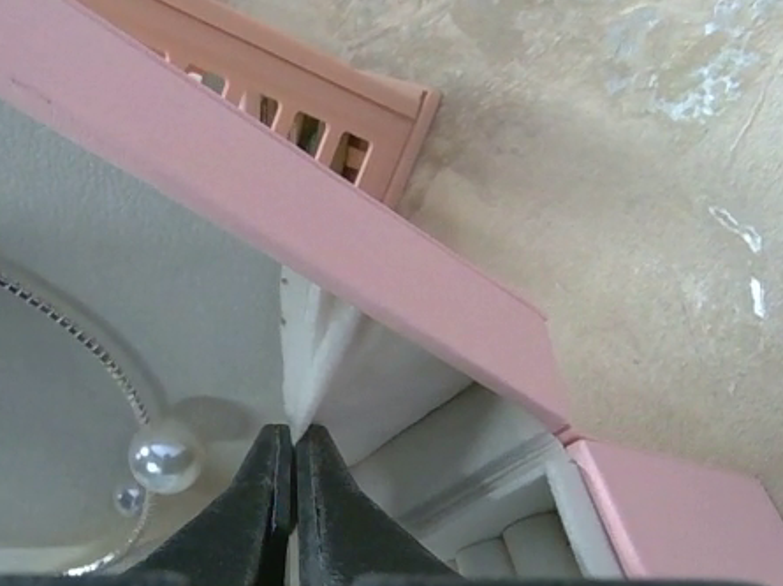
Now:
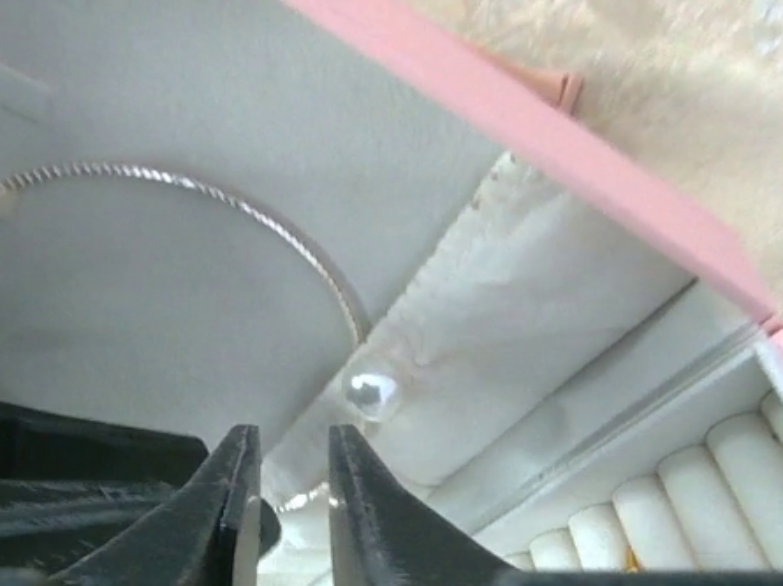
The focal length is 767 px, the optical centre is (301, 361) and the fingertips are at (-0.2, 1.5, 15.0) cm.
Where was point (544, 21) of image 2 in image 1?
[409, 29]
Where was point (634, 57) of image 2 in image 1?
[492, 78]
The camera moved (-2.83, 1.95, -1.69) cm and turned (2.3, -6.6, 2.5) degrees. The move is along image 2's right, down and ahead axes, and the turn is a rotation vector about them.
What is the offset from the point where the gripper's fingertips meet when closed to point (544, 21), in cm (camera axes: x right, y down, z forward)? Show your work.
Same point in image 1: (409, 29)
Lens distortion: small
Without the rotation = (409, 29) rotated by (-2.3, 6.6, -2.5) degrees = (484, 52)
Disparity in x = 484 − 544 = -60 px
Pixels from centre = 484 − 301 = 183 px
Depth = (focal length × move right − pixels from centre × move ahead) ÷ disparity = (767 × (-2.83) − 183 × (-1.69)) ÷ (-60) = (-2170.61 − (-309.27)) ÷ (-60) = -1861.34 ÷ (-60) = 31.0 cm
Right of the camera ≈ 9.9 cm
Down from the camera ≈ -13.9 cm
From the fingertips = (right, down, depth) − fingertips = (9.9, -13.9, 31.0) − (-0.2, 1.5, 15.0) = (10.1, -15.4, 16.0) cm
Is that point where the fingertips would close? no
